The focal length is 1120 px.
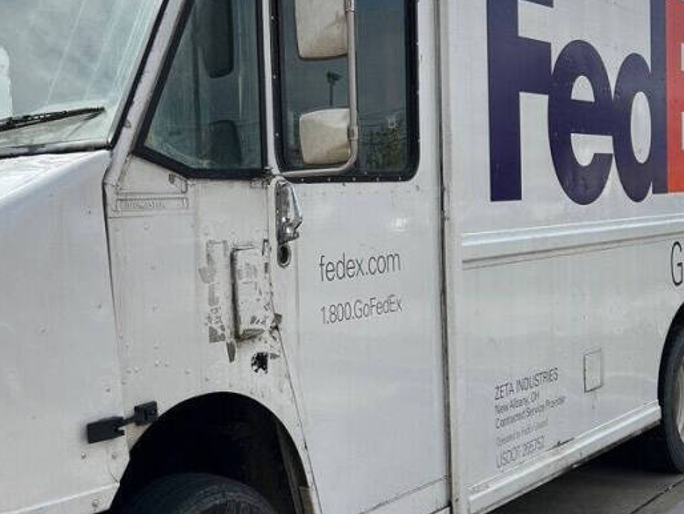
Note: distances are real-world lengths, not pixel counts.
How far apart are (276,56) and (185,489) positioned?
1.40m

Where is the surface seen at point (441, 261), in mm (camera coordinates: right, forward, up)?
(391, 4556, -19)

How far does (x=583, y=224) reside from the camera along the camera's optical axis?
574 cm

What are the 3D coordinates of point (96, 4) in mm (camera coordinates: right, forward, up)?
(-752, 3386, 775)

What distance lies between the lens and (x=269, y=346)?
3602 mm

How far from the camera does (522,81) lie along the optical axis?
5.16 m

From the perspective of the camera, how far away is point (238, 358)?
3.48m

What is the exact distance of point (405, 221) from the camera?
14.2ft

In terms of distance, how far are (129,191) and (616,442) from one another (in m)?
3.83

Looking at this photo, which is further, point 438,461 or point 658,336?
point 658,336

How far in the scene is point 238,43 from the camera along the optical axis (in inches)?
138

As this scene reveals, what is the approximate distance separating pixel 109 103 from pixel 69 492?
1.10 m

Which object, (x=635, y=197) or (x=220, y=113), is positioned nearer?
(x=220, y=113)

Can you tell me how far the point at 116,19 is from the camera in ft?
10.9

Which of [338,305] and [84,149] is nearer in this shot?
[84,149]

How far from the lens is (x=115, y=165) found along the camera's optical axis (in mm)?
3060

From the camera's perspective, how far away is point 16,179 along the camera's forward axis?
2.92 meters

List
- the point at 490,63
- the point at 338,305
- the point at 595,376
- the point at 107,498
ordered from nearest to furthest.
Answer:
the point at 107,498, the point at 338,305, the point at 490,63, the point at 595,376

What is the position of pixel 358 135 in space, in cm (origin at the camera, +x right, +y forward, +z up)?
(5, 397, 43)

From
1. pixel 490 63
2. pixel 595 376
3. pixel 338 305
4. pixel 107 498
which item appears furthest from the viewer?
pixel 595 376

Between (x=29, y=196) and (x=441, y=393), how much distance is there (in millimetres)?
2193

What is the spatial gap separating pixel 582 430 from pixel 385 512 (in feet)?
6.12

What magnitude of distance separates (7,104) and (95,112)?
39 centimetres
